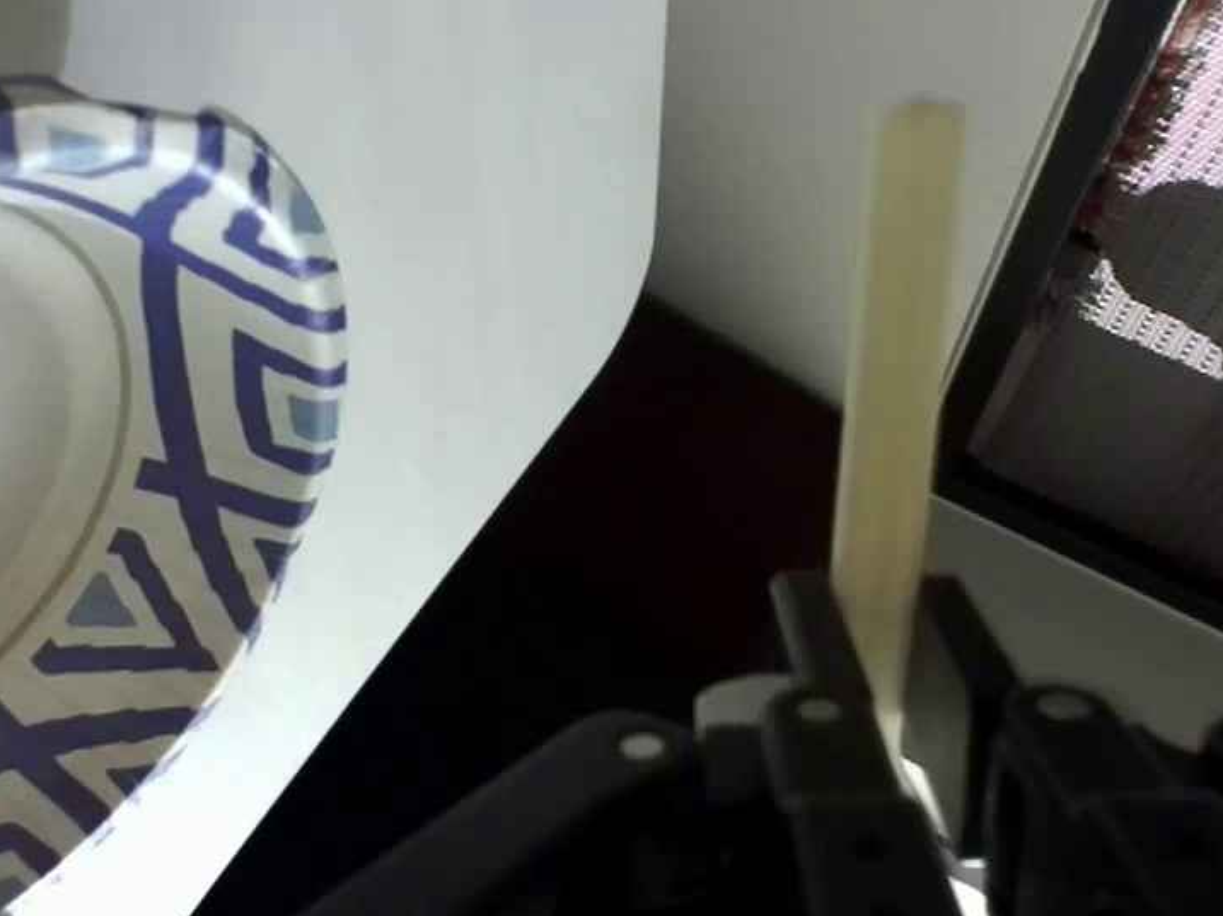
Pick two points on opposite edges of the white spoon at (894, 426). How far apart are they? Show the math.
Physical size ≈ 1.1 cm
Endpoints: (843, 422), (938, 431)
Apparent size = √((938 - 843)² + (431 - 422)²) = 95 px
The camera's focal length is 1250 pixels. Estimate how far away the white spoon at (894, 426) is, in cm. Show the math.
Depth = focal length · physical size / apparent size = 1250 · 1.1 / 95 = 14.5 cm
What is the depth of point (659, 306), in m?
1.090
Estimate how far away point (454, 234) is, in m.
0.320
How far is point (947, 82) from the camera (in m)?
0.779
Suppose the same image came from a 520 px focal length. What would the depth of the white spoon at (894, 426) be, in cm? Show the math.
Depth = focal length · physical size / apparent size = 520 · 1.1 / 95 = 6.0 cm
